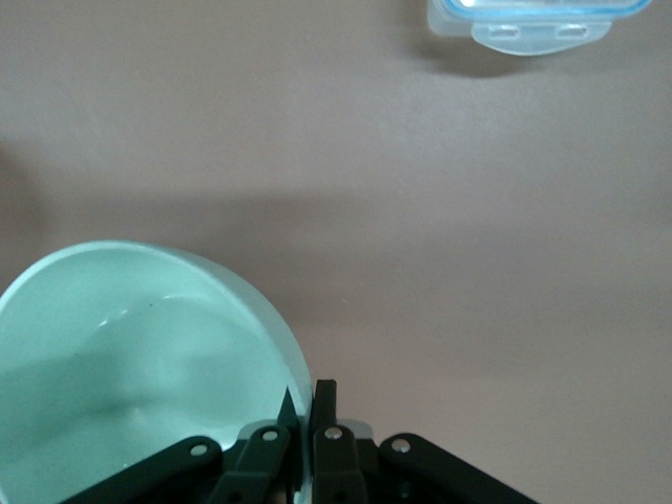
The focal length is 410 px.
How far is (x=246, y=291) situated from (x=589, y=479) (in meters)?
0.40

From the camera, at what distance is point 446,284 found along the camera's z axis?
1.128 ft

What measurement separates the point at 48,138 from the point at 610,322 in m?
0.50

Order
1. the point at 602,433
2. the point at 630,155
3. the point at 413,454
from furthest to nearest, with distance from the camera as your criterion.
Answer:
the point at 602,433
the point at 630,155
the point at 413,454

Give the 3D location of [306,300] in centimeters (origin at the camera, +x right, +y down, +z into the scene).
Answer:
(-2.8, 4.1, 35.3)

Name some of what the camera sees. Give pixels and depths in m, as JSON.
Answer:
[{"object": "bowl", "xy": [127, 358], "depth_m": 0.191}]

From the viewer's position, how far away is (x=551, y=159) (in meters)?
0.32

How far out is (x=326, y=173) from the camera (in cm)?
32.9

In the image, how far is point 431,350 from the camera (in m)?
0.36

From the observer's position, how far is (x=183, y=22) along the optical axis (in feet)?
1.00

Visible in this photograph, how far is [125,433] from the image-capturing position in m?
0.19

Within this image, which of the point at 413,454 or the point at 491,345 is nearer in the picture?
the point at 413,454

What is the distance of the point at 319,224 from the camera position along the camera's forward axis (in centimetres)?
33.9

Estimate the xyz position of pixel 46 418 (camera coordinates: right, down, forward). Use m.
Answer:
(-0.122, 0.069, 0.168)

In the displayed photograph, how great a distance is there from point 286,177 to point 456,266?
159 mm

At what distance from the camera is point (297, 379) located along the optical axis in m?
0.14

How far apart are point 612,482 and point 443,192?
319 mm
